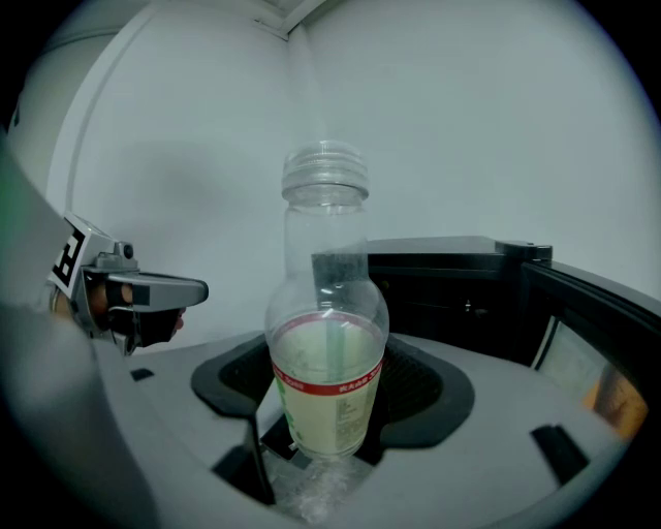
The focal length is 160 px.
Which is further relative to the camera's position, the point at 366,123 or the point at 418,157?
the point at 366,123

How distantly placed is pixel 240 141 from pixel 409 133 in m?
0.65

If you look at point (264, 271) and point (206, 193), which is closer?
point (206, 193)

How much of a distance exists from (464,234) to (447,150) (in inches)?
10.70

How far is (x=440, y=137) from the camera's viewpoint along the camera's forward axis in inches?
14.24

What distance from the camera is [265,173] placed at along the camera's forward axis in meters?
0.59

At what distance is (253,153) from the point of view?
0.54 m

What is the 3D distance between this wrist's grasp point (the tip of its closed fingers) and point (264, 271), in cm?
56.3

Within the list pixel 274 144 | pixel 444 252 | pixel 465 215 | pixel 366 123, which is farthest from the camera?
pixel 274 144

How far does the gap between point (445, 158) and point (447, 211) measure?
17.1 centimetres

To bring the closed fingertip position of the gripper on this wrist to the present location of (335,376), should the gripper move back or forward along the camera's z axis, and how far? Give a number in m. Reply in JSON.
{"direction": "back", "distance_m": 0.057}

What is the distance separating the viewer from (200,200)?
41.6cm

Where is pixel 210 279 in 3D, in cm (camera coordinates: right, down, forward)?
(-41.0, 6.7, 45.0)

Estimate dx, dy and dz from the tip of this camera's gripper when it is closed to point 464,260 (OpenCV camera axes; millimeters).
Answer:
(177, -52, 57)

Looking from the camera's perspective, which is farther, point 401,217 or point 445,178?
point 401,217

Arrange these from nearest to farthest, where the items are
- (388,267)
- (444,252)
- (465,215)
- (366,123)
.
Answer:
(444,252) < (388,267) < (465,215) < (366,123)

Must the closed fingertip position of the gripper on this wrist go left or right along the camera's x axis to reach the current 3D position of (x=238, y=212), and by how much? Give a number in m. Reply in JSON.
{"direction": "left", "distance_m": 0.339}

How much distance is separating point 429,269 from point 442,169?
0.42m

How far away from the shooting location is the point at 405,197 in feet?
1.62

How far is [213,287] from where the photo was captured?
1.501 feet

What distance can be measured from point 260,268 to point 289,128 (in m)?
0.72

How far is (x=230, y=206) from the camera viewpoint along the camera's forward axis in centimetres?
49.6

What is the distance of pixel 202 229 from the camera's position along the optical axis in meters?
0.43

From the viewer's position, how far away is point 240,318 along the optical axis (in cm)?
52.3

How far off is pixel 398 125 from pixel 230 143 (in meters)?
0.64

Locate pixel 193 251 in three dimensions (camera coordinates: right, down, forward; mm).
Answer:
(-447, -26, 410)

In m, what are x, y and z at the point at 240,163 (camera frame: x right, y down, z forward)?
(-0.356, -0.377, 0.503)
